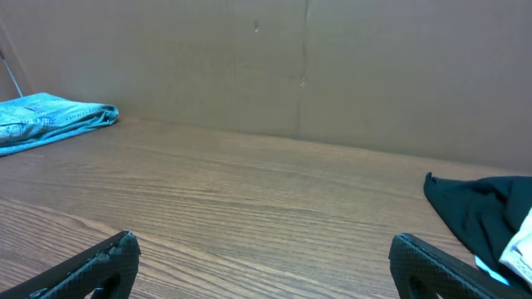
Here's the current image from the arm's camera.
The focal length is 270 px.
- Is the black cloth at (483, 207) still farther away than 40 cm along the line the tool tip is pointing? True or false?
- False.
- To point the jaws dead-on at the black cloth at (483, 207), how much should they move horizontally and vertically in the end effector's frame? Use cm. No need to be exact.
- Right: 32 cm, then down: 17 cm.
